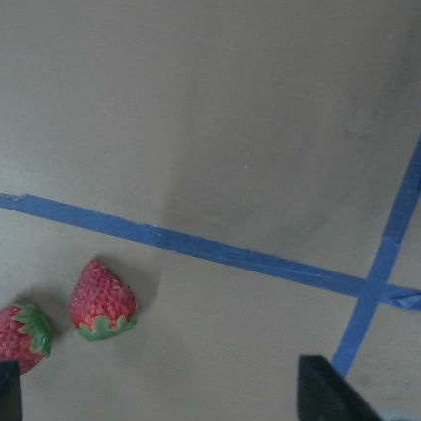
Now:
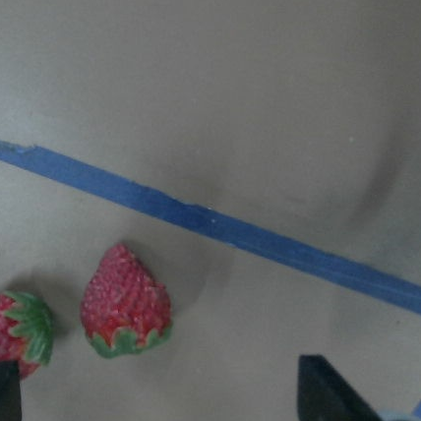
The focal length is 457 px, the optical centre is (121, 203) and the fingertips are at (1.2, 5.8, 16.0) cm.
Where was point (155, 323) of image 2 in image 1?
[122, 310]
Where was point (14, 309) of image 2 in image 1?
[20, 314]
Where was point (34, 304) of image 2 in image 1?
[35, 310]
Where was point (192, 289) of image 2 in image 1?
[150, 287]
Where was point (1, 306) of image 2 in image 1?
[10, 313]
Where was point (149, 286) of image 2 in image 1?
[116, 286]
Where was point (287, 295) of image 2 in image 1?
[220, 284]
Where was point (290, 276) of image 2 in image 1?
[220, 269]
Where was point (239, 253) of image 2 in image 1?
[181, 256]
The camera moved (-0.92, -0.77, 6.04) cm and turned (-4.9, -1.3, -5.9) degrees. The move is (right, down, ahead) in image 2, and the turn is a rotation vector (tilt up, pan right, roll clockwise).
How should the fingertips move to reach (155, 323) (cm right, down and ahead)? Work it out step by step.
Same point in image 1: (122, 310)
Lens distortion: small
Corrected for the turn = (122, 310) rotated by (4.9, 1.3, 5.9) degrees = (123, 270)
Parallax in y = 270 − 323 = -53 px
Pixels from centre = 270 − 203 = 67 px
Depth = (focal length × move down − pixels from centre × move ahead) ÷ parallax = (457 × (-0.77) − 67 × 6.04) ÷ (-53) = (-351.89 − 404.68) ÷ (-53) = -756.57 ÷ (-53) = 14.3 cm
Right of the camera = (x − centre x) × depth ÷ focal length = (155 − 121) × 14.3 ÷ 457 = 1.1 cm
Down from the camera = (y − centre y) × depth ÷ focal length = (323 − 203) × 14.3 ÷ 457 = 3.8 cm
From the fingertips = (right, down, depth) − fingertips = (1.1, 3.8, 14.3) − (1.2, 5.8, 16.0) = (-0.1, -2.0, -1.7) cm
Would the fingertips close on that exact spot? no
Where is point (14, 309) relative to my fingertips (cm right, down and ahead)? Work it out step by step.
Same point in image 1: (20, 314)
Lens distortion: small
Corrected for the turn = (20, 314) rotated by (4.9, 1.3, 5.9) degrees = (24, 263)
Parallax in y = 263 − 309 = -46 px
Pixels from centre = 263 − 203 = 60 px
Depth = (focal length × move down − pixels from centre × move ahead) ÷ parallax = (457 × (-0.77) − 60 × 6.04) ÷ (-46) = (-351.89 − 362.4) ÷ (-46) = -714.29 ÷ (-46) = 15.5 cm
Right of the camera = (x − centre x) × depth ÷ focal length = (14 − 121) × 15.5 ÷ 457 = -3.6 cm
Down from the camera = (y − centre y) × depth ÷ focal length = (309 − 203) × 15.5 ÷ 457 = 3.6 cm
From the fingertips = (right, down, depth) − fingertips = (-3.6, 3.6, 15.5) − (1.2, 5.8, 16.0) = (-4.8, -2.2, -0.5) cm
Would the fingertips close on that exact spot? no
